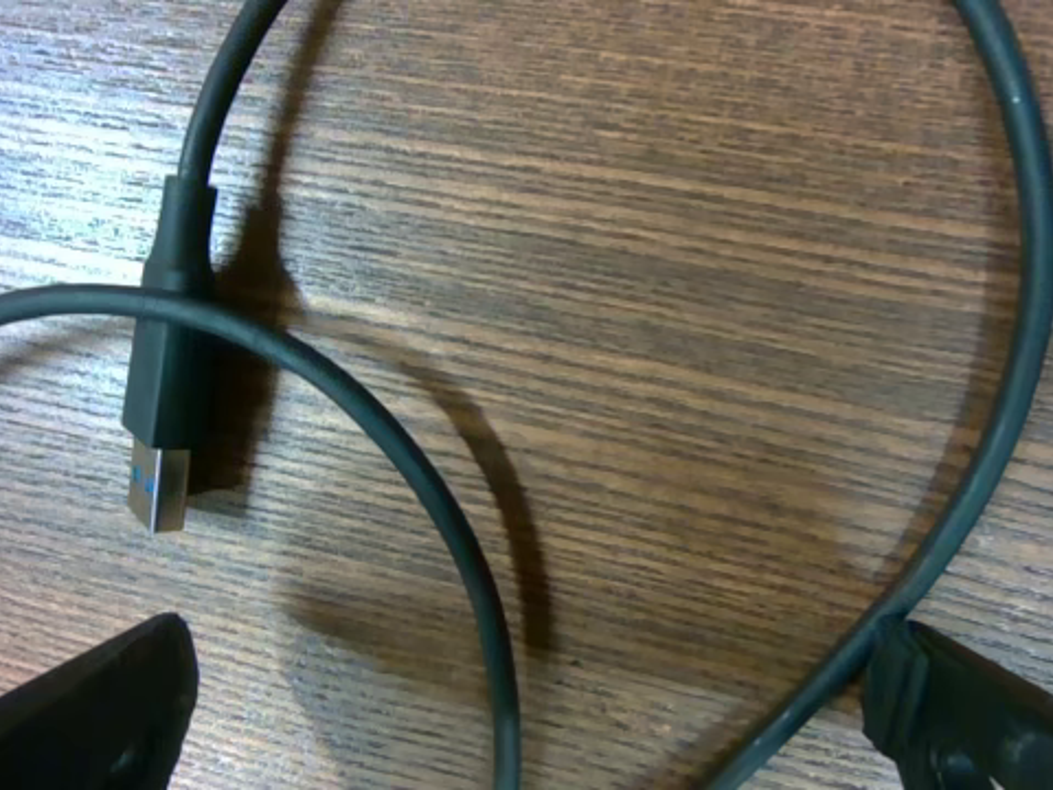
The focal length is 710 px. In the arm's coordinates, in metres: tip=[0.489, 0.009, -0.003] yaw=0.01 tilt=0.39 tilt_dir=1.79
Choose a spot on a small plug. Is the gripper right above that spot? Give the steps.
Small plug: at (170, 354)
Where the gripper would land: (545, 630)
Offset right in the image ≈ -0.053 m
Offset up in the image ≈ 0.041 m
Image right, in the arm's axes = (cos(yaw), sin(yaw)) = (cos(0.01), sin(0.01)) = (1.000, 0.010)
Image up, in the arm's axes = (-sin(yaw), cos(yaw)) = (-0.010, 1.000)
Move = offset right × image right + offset up × image up = -0.053 × (1.000, 0.010) + 0.041 × (-0.010, 1.000) = (-0.053, 0.040) m
Target = tip + move = (0.489, 0.009) + (-0.053, 0.040) = (0.436, 0.049) m
Length of the move = √((-0.053)² + 0.040²) = 0.066 m
Lined up (within 0.02 m)? 0.066 ≥ 0.02, so no
